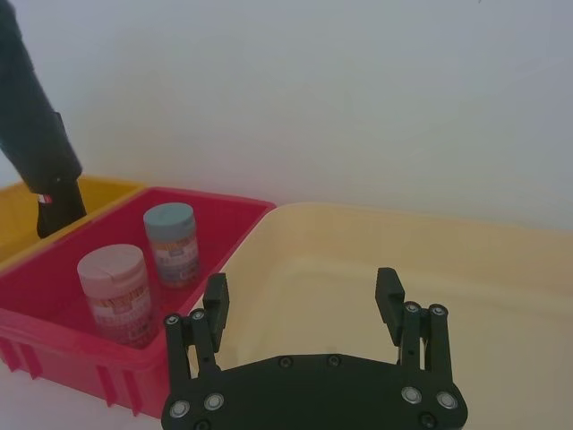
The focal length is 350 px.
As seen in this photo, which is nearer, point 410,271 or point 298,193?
point 410,271

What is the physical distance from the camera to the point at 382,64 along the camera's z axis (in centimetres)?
34.3

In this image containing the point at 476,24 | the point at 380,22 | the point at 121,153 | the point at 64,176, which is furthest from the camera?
the point at 121,153

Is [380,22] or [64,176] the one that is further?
[64,176]

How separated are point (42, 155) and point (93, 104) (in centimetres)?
12.6

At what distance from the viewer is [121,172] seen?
50.6 cm

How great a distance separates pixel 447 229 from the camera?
36.0 cm

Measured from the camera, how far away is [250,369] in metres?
0.113

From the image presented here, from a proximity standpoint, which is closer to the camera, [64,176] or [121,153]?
[64,176]

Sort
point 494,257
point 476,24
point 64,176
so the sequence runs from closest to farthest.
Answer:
1. point 476,24
2. point 494,257
3. point 64,176

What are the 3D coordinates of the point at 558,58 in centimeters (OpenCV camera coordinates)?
(22.6, -13.1, 29.2)

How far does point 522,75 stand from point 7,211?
1.907 feet

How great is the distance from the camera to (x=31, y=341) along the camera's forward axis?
0.227 meters

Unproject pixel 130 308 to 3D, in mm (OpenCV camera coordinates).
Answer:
(-126, 75, 279)

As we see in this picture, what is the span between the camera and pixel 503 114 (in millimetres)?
326

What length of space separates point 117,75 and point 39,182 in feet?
0.528

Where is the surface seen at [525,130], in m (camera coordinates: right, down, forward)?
(0.222, -0.079, 0.326)

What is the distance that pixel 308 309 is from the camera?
13.82 inches

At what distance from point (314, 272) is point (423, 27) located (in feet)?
0.873

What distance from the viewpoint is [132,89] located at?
1.450 feet

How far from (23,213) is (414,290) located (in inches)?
19.17

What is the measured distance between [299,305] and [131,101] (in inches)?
13.16

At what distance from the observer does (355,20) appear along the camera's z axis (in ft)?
1.092
